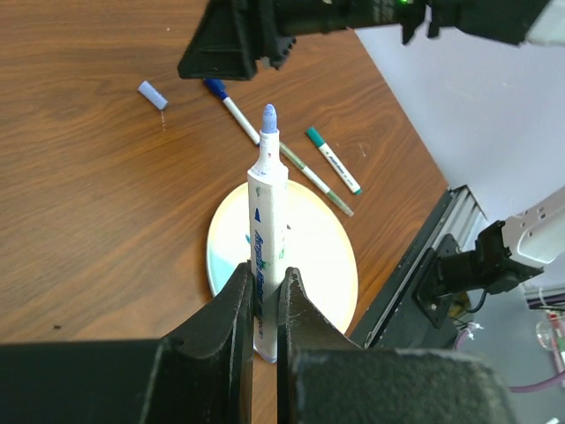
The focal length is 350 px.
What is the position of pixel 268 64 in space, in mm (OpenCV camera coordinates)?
(-17, -131, 297)

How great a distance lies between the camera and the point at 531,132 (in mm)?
673

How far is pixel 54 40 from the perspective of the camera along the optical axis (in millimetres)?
320

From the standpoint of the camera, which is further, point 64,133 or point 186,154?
point 186,154

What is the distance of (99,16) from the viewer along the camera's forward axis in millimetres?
358

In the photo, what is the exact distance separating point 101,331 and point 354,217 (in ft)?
1.163

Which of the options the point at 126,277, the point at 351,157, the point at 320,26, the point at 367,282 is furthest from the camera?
the point at 351,157

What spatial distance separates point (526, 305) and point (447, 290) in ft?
1.204

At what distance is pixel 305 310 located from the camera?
0.097 meters

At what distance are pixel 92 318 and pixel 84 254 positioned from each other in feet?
0.168

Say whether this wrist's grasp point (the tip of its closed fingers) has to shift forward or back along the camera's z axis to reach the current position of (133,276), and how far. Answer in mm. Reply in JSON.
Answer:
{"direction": "forward", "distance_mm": 146}

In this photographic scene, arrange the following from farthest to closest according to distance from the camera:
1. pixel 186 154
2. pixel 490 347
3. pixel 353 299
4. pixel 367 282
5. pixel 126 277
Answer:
pixel 490 347, pixel 367 282, pixel 353 299, pixel 186 154, pixel 126 277

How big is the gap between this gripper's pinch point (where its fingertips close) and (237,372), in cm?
6.0

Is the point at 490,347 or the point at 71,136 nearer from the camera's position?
the point at 71,136

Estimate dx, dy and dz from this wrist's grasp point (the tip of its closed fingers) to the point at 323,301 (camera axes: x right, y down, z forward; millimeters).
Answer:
(50, 78, 258)

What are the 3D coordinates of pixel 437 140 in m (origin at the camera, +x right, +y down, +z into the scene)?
(0.343, -0.170, 0.787)

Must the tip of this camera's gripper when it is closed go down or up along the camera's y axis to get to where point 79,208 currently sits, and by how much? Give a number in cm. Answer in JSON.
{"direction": "up", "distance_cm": 2.9}

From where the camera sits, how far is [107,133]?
1.056 ft

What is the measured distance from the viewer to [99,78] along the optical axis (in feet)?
1.100

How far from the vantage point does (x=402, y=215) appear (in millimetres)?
591

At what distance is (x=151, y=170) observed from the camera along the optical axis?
0.338 m

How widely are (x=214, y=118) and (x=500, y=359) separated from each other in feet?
2.113

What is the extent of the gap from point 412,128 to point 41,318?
0.712 metres

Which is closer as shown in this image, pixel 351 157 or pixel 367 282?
pixel 367 282

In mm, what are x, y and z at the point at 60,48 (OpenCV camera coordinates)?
(-215, -158, 322)

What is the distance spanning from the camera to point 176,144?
36.4 centimetres

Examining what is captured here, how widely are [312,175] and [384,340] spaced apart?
0.793 feet
